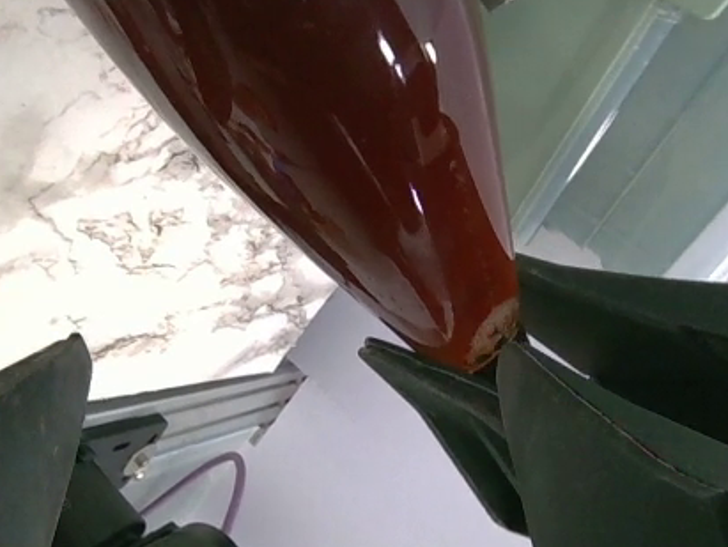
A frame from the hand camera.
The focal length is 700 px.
Given the point at [82, 277] and the point at [610, 216], the farther one from the lens is the point at [610, 216].
The point at [259, 225] sits 16.5 in from the camera.
Looking through the camera, the point at [379, 280] is about 6.6 in away.
A straight line from the point at [610, 216] to the point at [379, 280] would be 10.8 in long.
From the look of it, the point at [151, 121] is 11.1 in from the camera.
Relative to the camera, the point at [69, 177] sits at a depth of 10.4 in.
